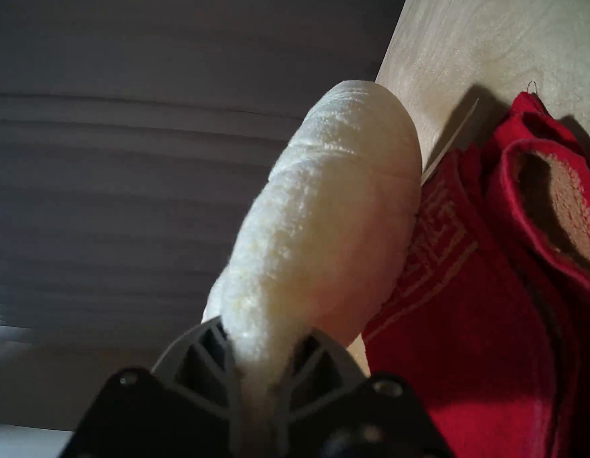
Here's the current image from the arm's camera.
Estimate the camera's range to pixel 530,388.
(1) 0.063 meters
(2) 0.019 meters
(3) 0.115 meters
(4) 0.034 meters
3
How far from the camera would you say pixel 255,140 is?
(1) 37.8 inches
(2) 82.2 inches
1
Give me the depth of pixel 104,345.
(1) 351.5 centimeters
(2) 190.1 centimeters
2
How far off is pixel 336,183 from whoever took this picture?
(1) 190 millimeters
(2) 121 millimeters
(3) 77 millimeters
2
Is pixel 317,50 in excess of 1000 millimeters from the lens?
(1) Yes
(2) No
2
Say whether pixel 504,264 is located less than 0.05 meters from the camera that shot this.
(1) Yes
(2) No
2
